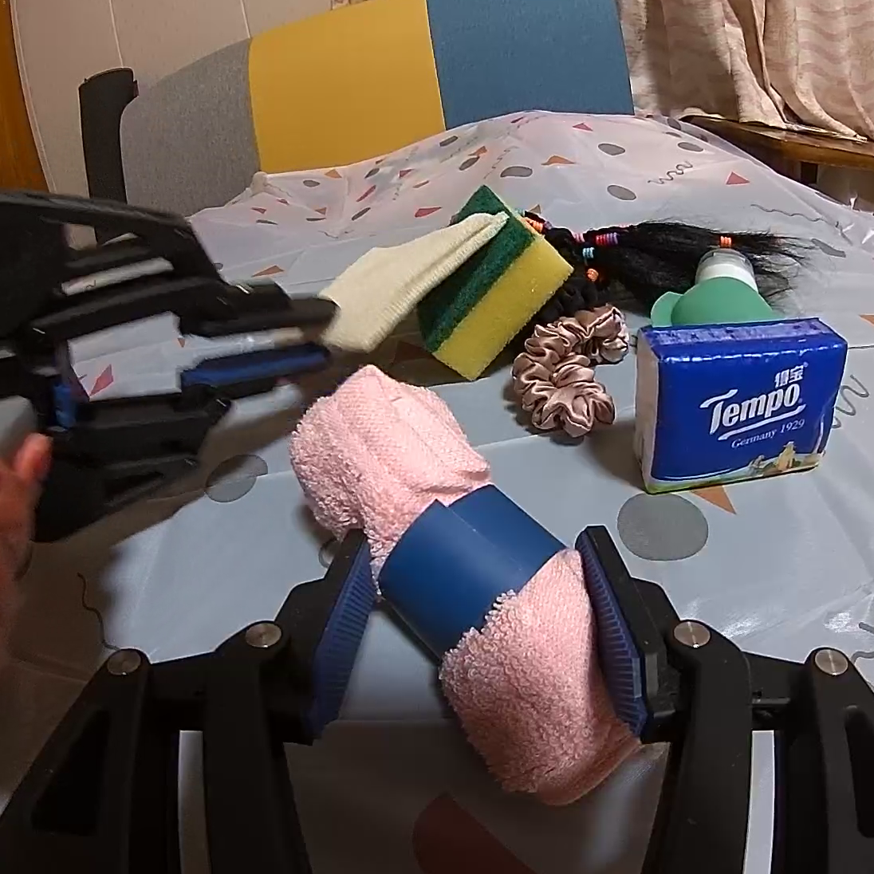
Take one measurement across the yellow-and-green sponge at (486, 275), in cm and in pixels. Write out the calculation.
Physical size ≈ 7.0 cm
Edge pixels: (424, 347), (529, 226)
Size in the image = √((529 − 424)² + (347 − 226)²) = 160 px
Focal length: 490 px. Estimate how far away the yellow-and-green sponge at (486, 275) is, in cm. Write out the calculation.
Depth = focal length × physical size ÷ size in the image = 490 × 7.0 ÷ 160 = 21.4 cm
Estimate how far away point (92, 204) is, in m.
0.099
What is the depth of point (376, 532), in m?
0.115
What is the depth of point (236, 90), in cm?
76.9
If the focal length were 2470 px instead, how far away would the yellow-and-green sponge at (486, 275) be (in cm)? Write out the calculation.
Depth = focal length × physical size ÷ size in the image = 2470 × 7.0 ÷ 160 = 108.1 cm
